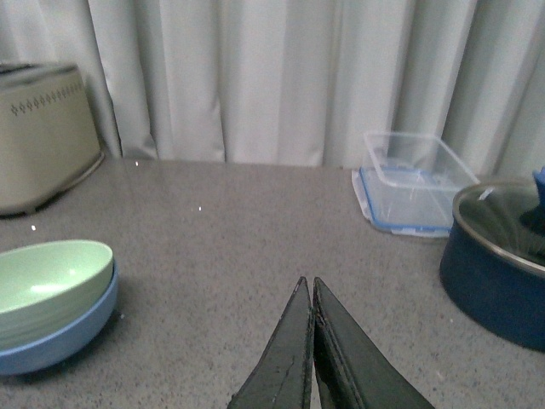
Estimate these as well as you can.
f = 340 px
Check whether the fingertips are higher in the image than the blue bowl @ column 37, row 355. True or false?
True.
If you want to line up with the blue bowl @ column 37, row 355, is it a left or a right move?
For the blue bowl @ column 37, row 355, it's left.
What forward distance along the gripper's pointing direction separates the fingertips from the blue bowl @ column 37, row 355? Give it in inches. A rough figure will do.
About 3 inches along the axis.
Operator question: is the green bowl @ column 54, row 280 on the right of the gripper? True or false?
False.
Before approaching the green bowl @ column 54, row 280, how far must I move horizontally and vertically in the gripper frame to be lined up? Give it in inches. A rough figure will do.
Go 9 inches to the left and 6 inches down.
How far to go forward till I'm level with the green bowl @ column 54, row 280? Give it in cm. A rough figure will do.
Close to 18 centimeters.
